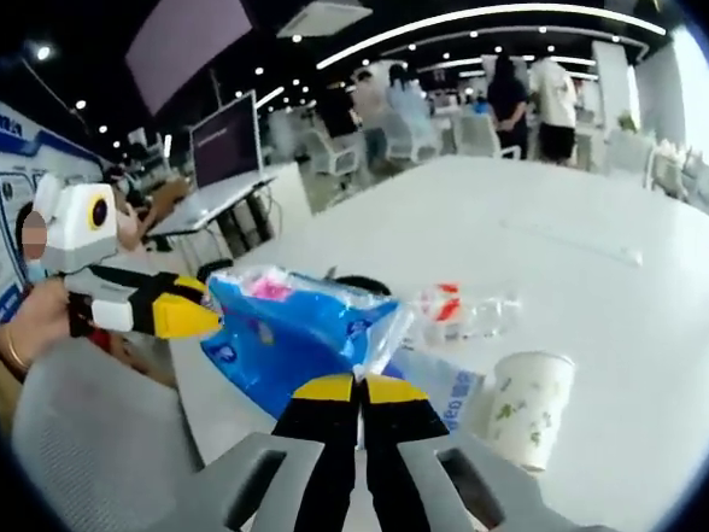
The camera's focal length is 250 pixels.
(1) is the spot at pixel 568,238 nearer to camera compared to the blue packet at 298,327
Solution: No
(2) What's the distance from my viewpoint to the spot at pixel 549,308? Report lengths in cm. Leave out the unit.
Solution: 23.8
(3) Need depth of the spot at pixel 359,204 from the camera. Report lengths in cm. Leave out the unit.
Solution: 67.2
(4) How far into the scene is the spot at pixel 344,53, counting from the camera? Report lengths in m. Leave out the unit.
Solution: 3.433
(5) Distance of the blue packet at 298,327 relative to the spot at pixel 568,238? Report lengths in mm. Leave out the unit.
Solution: 459
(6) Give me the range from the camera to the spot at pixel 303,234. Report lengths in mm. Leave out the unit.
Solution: 583
